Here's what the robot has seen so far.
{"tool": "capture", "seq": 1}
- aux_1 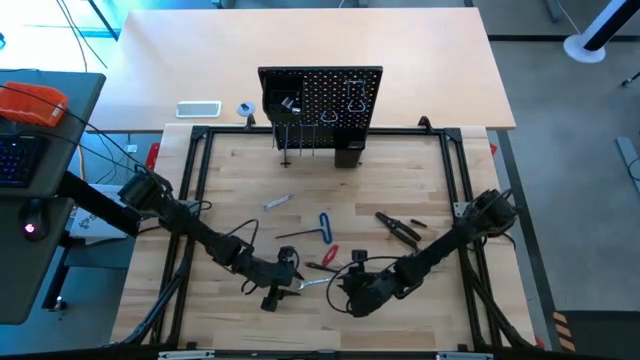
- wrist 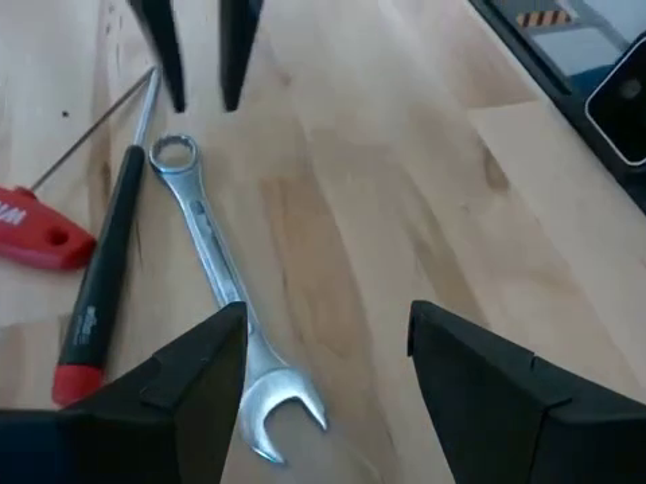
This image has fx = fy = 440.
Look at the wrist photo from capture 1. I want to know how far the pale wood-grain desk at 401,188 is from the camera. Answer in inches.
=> 7.8
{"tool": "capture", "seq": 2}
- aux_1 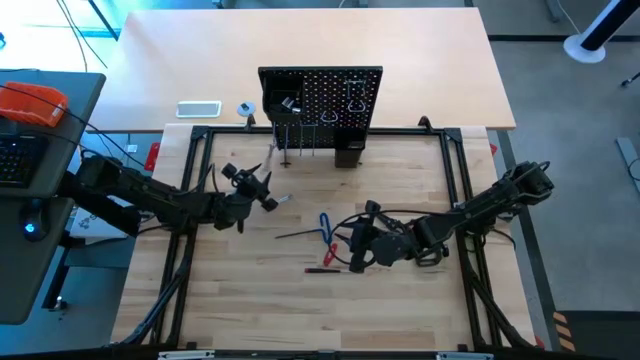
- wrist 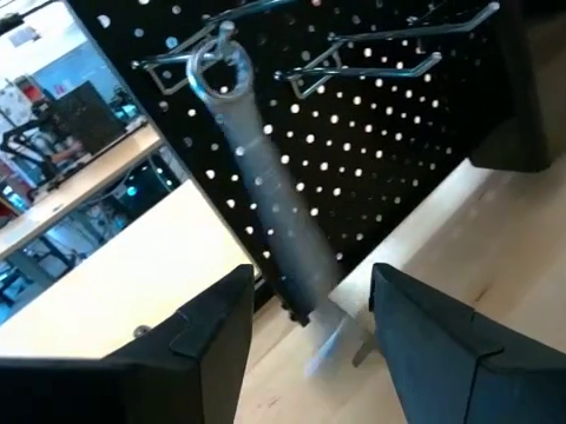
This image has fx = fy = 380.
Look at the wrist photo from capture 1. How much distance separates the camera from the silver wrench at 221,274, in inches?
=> 6.4
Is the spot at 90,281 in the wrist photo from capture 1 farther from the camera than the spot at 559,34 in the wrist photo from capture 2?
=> no
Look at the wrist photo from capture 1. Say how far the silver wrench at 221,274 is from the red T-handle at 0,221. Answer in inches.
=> 3.2
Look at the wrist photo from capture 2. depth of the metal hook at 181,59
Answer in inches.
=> 8.1
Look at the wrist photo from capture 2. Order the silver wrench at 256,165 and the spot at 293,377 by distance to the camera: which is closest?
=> silver wrench at 256,165
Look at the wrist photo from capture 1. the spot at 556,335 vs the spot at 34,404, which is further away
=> spot at 556,335
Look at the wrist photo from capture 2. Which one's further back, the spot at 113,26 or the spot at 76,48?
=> spot at 76,48
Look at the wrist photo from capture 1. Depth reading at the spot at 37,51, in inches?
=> 8.8
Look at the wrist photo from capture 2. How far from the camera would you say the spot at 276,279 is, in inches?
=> 10.9
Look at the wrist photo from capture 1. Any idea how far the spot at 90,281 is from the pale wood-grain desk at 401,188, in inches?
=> 5.2
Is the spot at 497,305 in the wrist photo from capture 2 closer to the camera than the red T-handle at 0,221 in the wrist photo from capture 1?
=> no
